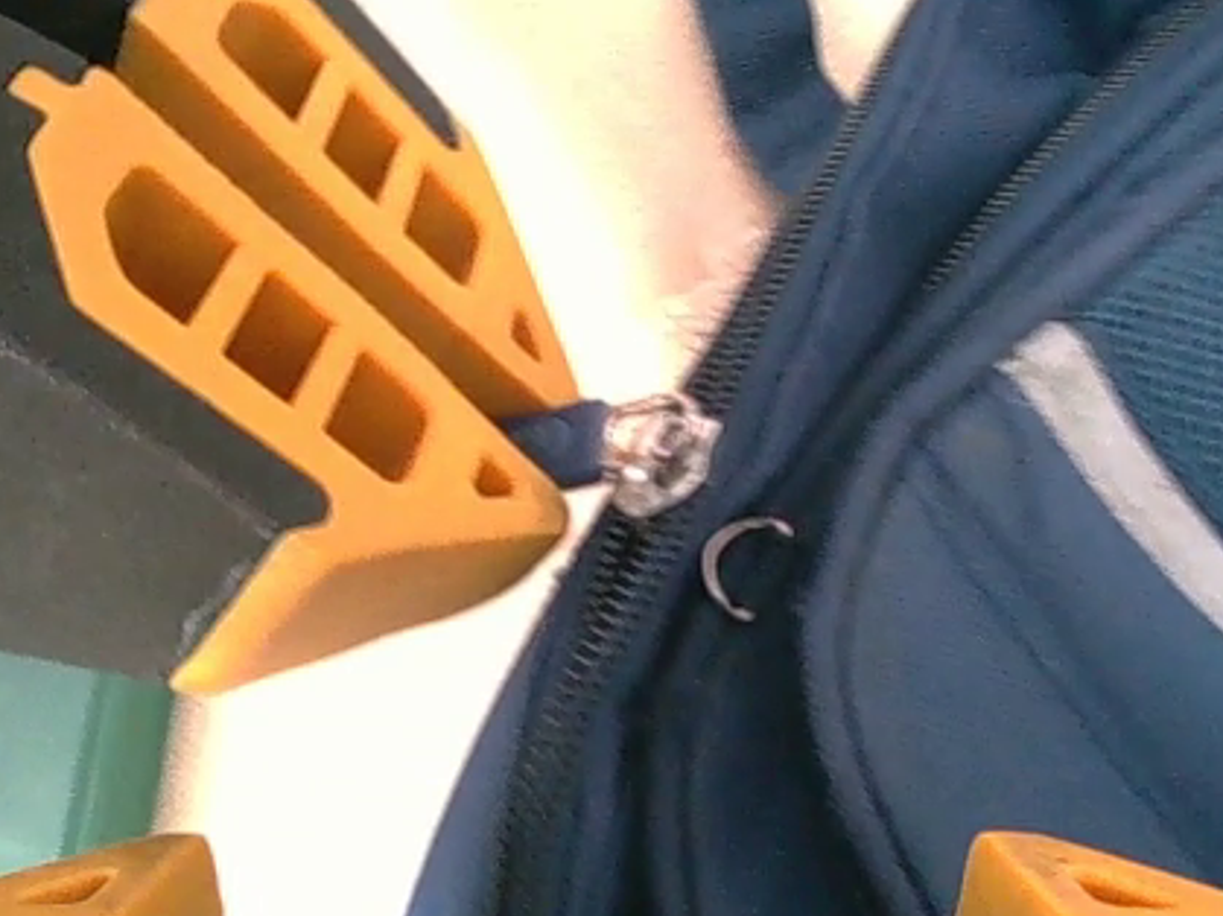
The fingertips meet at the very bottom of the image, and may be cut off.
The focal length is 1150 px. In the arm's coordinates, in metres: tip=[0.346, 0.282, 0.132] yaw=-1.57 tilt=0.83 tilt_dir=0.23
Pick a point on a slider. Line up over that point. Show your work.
Slider: pixel (658, 450)
Going straight down, the gripper lands at: (679, 883)
Error right in the image ≈ 0.005 m
Error up in the image ≈ 0.041 m
Image right, in the arm's axes = (cos(yaw), sin(yaw)) = (cos(-1.57), sin(-1.57)) = (0.001, -1.000)
Image up, in the arm's axes = (-sin(yaw), cos(yaw)) = (1.000, 0.001)
Move = error right × image right + error up × image up = 0.005 × (0.001, -1.000) + 0.041 × (1.000, 0.001) = (0.041, -0.005) m
Goal = tip + move = (0.346, 0.282) + (0.041, -0.005) = (0.387, 0.277) m
Length of the move = √(0.041² + (-0.005)²) = 0.041 m
Lined up already (within 0.02 m)? 0.041 ≥ 0.02, so no
